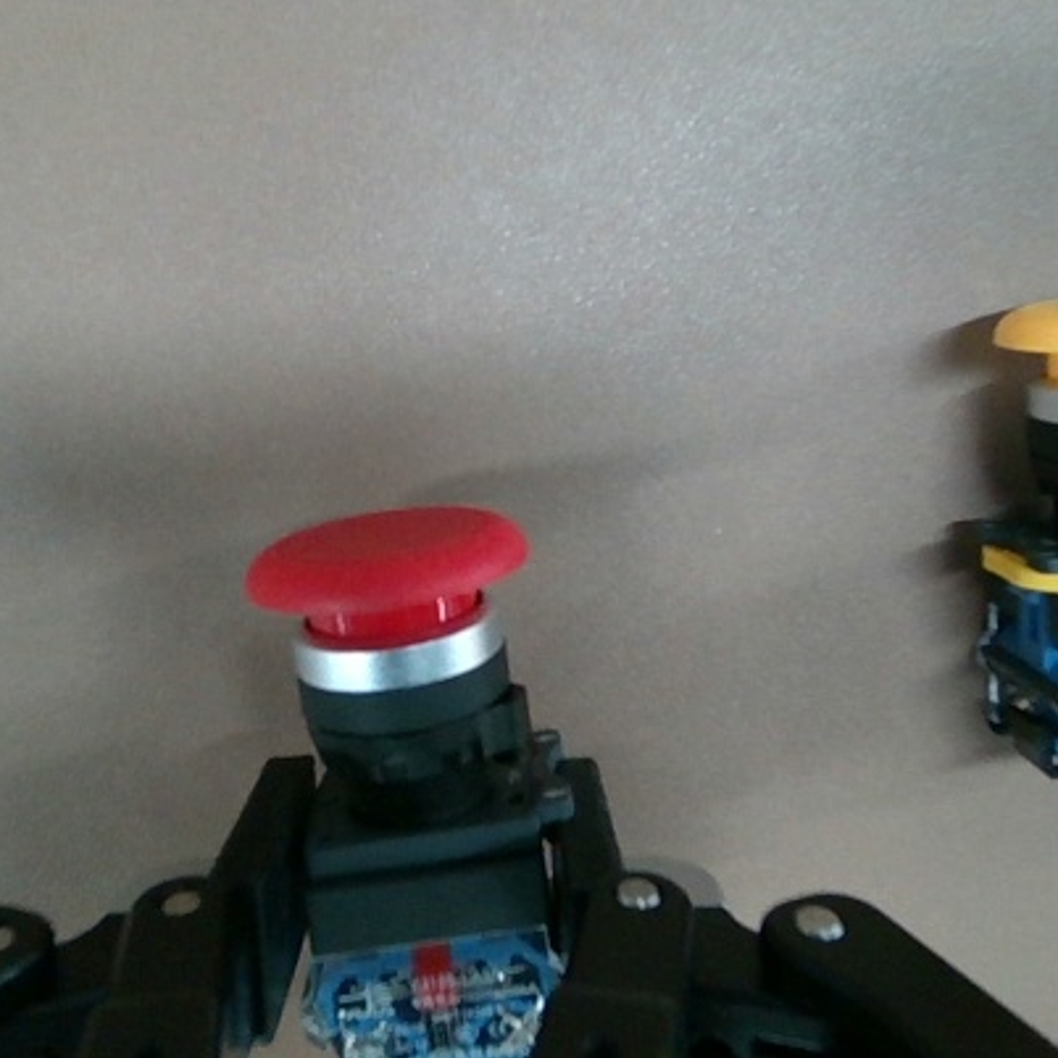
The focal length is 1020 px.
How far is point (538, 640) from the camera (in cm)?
17.7
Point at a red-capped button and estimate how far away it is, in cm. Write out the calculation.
Pixel: (382, 580)
Opposite edges: (258, 604), (526, 551)
Size in the image = √((526 - 258)² + (604 - 551)²) = 273 px
Physical size ≈ 3.6 cm
Depth = focal length × physical size / size in the image = 1020 × 3.6 / 273 = 13.5 cm
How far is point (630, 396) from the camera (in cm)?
17.4
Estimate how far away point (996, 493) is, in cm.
17.9
